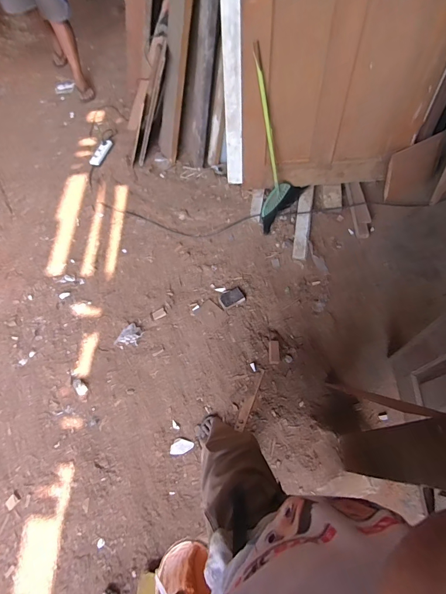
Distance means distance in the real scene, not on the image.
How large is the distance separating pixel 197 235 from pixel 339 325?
835 mm

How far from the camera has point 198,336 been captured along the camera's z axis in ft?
4.84

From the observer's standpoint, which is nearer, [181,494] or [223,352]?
[181,494]

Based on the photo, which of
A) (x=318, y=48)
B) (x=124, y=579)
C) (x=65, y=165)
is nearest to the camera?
(x=124, y=579)

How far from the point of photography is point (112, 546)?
3.899ft

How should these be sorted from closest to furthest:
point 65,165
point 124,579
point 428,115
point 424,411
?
point 424,411 → point 124,579 → point 428,115 → point 65,165

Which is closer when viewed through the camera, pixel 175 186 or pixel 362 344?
pixel 362 344

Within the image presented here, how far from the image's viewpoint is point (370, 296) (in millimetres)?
1584

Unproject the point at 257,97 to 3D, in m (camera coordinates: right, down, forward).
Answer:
(0.151, -0.868, 1.440)

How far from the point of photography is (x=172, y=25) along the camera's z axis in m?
1.45

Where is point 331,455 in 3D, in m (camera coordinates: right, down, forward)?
(0.400, 0.585, 1.221)

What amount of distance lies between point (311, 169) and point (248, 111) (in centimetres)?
45.7

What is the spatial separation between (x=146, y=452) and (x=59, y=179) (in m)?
1.65

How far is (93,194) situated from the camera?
191.5 cm

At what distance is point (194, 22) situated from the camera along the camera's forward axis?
1.40 m

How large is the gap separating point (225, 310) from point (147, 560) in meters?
0.97

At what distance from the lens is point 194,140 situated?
1.81m

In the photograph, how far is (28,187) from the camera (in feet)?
6.50

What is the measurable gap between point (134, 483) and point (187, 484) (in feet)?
0.67

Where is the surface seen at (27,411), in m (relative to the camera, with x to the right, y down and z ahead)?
(-0.830, 0.489, 1.410)

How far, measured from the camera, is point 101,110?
224.7 cm

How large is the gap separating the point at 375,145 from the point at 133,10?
1461 mm
